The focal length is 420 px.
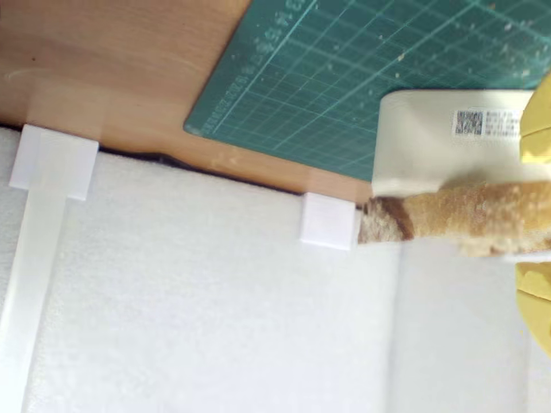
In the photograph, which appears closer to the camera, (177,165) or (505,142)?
(505,142)

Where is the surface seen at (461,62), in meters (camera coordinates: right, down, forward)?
(0.095, -0.074, 0.221)

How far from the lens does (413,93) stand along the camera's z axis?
0.253 meters

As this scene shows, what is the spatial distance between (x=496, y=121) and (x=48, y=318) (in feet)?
1.474

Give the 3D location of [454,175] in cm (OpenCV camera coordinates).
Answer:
(10.0, -1.7, 24.0)

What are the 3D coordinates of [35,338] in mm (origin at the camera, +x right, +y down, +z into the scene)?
(-245, 136, 448)

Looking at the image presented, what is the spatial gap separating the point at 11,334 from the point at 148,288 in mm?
137

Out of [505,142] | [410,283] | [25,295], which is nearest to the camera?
[505,142]

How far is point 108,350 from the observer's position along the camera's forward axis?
0.471m

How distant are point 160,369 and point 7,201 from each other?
0.241 m

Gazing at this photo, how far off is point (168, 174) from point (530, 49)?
402 mm

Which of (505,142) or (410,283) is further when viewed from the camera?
(410,283)

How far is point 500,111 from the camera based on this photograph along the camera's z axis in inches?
9.43

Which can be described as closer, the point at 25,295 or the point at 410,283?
the point at 25,295

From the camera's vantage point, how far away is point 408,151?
0.249 meters

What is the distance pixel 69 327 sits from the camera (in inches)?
18.12

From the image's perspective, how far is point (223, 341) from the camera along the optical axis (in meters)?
0.516

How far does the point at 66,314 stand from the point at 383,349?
0.403 metres

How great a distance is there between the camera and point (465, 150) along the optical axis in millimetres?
241

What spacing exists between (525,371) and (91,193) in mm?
486

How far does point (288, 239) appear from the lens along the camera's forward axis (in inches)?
22.13

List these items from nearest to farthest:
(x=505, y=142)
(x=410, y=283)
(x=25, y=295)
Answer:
1. (x=505, y=142)
2. (x=25, y=295)
3. (x=410, y=283)

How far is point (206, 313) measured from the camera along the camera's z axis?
512 millimetres
